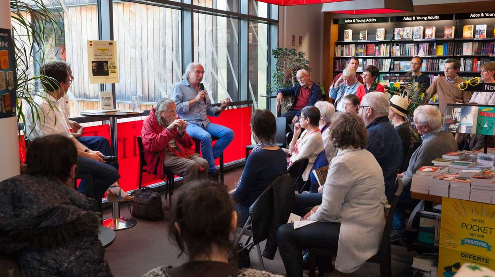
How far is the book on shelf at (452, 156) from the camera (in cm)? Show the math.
Opposite edges: (442, 155), (465, 155)
Actual size: about 18.2 cm
Size in the image = 465 - 442 = 23 px
Focal length: about 460 px
Depth = focal length * actual size / size in the image = 460 * 18.2 / 23 = 364.0 cm
